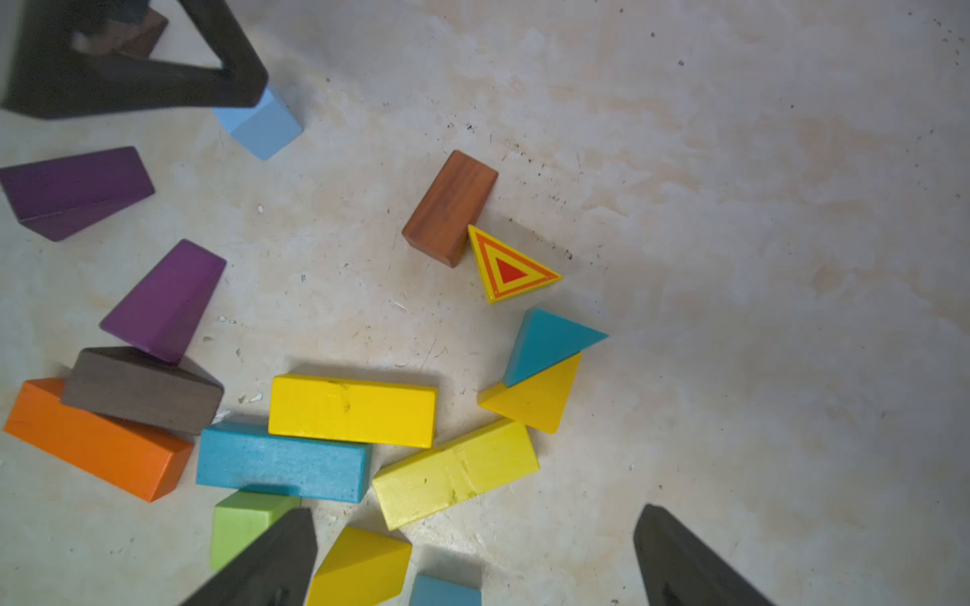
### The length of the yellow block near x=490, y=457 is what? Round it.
approx. 3 inches

